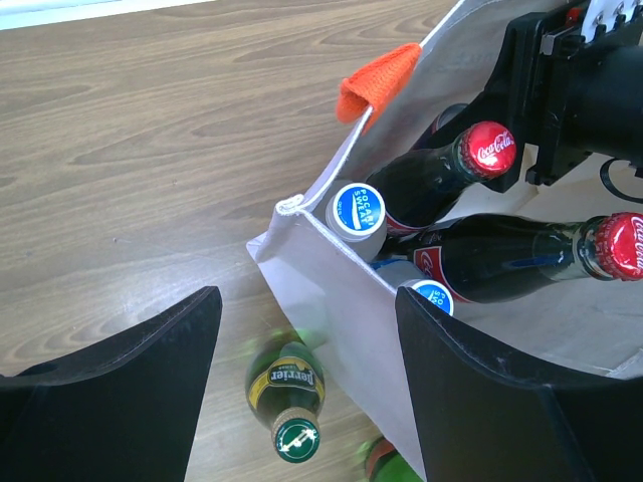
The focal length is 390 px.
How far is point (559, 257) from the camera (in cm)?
18.3
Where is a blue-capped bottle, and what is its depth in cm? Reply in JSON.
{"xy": [352, 210], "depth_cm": 21.2}
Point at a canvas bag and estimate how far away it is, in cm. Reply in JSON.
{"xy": [581, 323], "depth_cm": 27.0}
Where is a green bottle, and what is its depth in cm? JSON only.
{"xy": [284, 379], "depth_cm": 28.0}
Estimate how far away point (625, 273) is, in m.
0.153
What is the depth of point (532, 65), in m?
0.202
